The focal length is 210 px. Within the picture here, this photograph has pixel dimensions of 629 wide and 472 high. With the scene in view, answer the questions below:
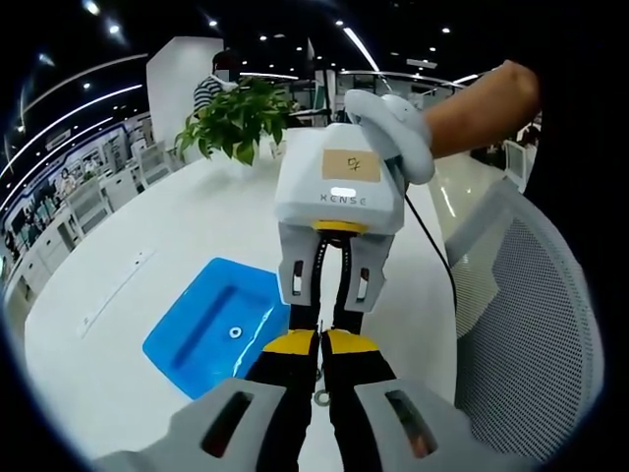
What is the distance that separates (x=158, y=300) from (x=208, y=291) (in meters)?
0.121

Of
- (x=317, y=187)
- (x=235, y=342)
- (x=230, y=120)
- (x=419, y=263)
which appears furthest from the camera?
(x=230, y=120)

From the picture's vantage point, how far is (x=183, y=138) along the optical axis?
19.30 inches

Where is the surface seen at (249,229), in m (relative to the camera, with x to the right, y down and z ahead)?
(-0.142, -0.015, 0.407)

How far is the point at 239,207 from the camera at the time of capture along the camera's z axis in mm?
485

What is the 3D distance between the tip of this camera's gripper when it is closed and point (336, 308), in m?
0.039

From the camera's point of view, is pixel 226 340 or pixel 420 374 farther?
pixel 226 340

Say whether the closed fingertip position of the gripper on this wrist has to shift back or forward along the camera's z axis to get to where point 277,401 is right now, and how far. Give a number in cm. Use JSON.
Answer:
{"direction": "back", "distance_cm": 6.9}

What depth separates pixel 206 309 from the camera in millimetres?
242

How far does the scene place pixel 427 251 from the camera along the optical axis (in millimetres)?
329

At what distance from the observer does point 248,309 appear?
9.96 inches

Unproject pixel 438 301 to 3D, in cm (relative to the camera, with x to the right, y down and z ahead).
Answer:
(16.7, 9.0, 24.5)

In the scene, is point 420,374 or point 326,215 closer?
point 326,215

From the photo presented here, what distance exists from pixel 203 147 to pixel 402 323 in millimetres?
703

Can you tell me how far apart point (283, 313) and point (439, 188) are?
291.9 cm

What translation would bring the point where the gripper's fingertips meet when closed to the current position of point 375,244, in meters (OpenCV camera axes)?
(0.037, -0.053, 0.030)

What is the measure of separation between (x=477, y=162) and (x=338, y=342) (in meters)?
5.462

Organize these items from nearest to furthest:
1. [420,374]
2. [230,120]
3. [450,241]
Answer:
[420,374], [450,241], [230,120]

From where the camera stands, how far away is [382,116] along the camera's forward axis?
8.1cm

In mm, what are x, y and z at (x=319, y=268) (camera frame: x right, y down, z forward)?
(1, 24, 158)

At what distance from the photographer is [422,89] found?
13.941ft

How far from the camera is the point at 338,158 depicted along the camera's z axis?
8.5 centimetres

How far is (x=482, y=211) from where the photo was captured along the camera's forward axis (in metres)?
0.271

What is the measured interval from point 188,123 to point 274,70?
17.207ft

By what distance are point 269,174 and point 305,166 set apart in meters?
0.628

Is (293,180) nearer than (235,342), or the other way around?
(293,180)

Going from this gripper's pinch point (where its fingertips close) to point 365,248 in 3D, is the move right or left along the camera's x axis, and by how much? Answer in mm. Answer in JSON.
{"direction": "right", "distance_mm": 30}
